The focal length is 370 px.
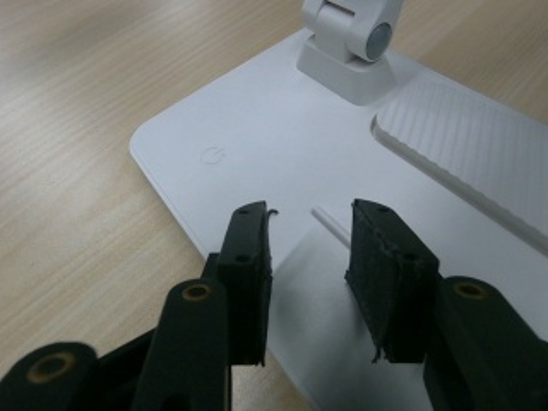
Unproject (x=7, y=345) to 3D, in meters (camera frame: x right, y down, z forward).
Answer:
(-0.093, 0.049, 0.130)

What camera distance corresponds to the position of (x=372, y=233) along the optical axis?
8.1 cm

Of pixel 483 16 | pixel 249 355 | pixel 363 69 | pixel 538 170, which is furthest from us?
pixel 483 16

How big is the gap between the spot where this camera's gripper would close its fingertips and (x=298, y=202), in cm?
1.1

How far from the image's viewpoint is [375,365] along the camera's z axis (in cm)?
8.4

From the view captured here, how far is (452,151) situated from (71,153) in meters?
0.17

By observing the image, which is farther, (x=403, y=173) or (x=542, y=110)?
(x=542, y=110)

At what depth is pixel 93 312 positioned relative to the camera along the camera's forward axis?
132 mm

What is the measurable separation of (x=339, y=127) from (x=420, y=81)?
0.04 m

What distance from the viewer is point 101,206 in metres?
0.16

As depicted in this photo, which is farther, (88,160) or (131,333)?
(88,160)

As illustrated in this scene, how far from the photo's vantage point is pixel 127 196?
0.17 metres

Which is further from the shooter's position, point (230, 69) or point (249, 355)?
point (230, 69)

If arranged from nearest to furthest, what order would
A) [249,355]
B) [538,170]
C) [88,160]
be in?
[249,355] → [538,170] → [88,160]

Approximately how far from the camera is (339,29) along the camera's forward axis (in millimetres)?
141

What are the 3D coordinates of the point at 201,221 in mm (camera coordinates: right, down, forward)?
(-26, 6, 133)

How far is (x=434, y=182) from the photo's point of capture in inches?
4.92

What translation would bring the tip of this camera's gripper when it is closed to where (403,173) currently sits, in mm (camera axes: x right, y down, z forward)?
(33, -18, 14)

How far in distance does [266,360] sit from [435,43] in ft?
0.60

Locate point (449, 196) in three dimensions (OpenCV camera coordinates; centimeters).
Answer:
(5.7, -0.3, 12.0)

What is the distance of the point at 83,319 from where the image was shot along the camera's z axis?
5.17 inches

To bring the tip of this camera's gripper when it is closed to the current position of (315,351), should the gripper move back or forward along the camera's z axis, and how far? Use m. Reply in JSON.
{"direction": "back", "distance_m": 0.026}

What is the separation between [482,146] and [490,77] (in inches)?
2.92

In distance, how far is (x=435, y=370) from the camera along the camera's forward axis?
0.219 ft

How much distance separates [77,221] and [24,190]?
0.133 feet

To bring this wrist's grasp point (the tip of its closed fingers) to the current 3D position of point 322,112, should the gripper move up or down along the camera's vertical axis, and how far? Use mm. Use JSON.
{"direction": "up", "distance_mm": 47}

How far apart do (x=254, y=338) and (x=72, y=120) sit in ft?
0.60
